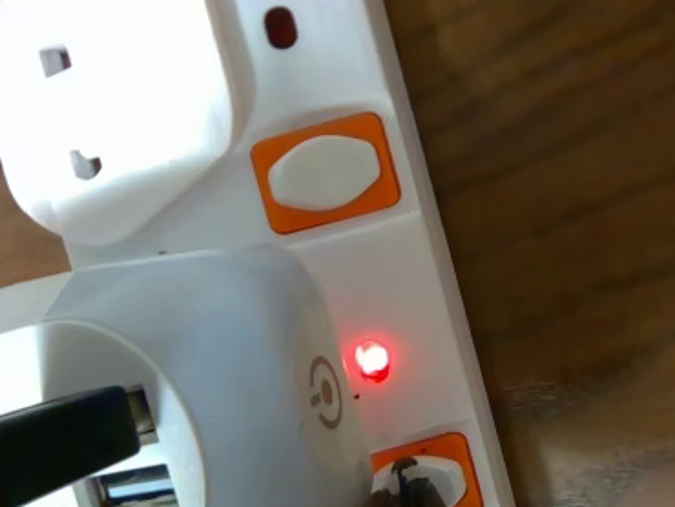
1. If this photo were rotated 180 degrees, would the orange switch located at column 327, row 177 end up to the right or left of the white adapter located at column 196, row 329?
Left
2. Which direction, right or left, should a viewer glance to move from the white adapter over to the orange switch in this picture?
Right
